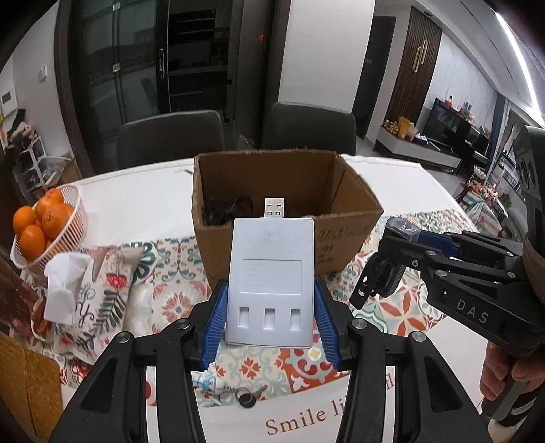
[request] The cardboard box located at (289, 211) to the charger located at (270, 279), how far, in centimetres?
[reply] Around 30.8cm.
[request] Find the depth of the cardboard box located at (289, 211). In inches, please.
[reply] Estimated at 16.1in.
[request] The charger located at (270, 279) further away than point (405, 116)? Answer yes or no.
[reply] No.
